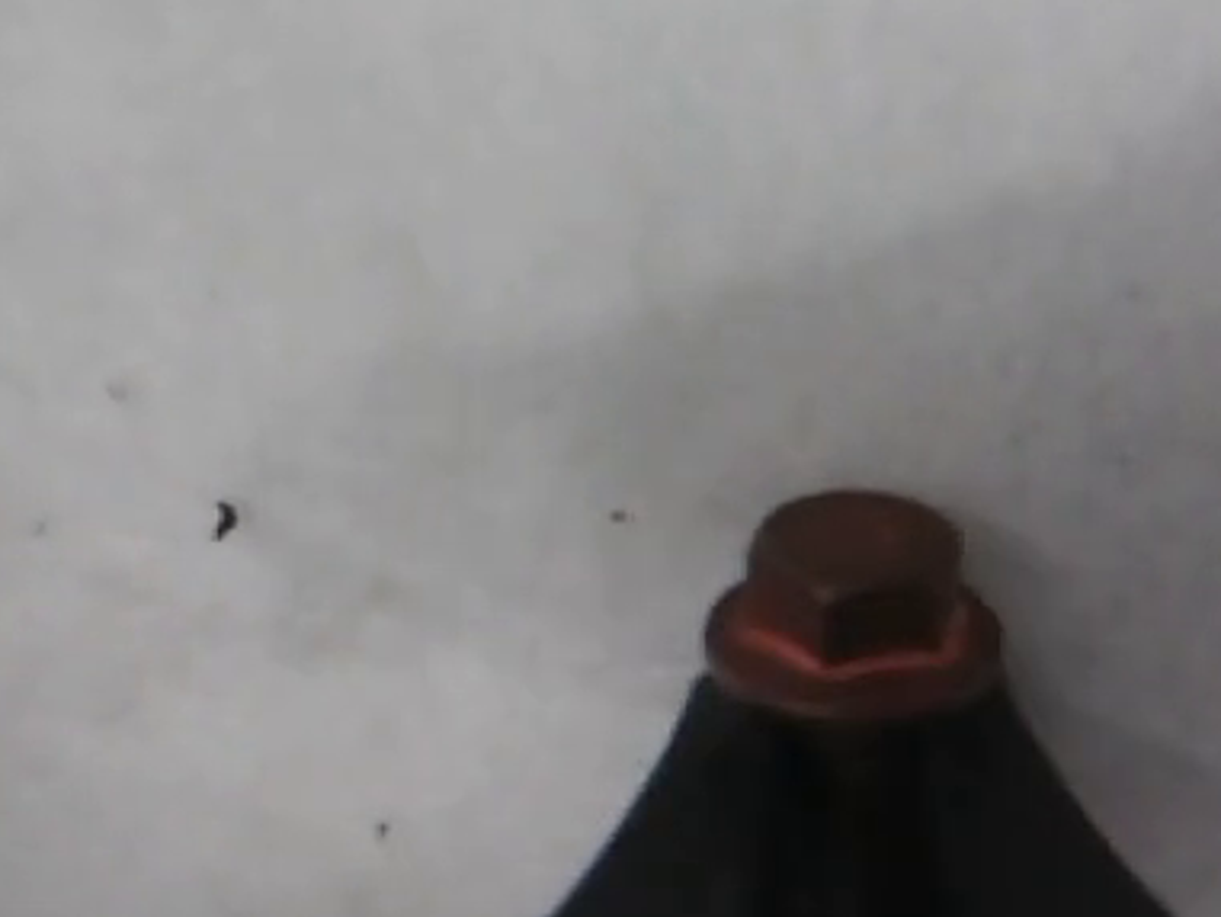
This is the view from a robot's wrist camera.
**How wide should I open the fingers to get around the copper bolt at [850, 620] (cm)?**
1.9 centimetres

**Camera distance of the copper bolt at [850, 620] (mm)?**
102 millimetres

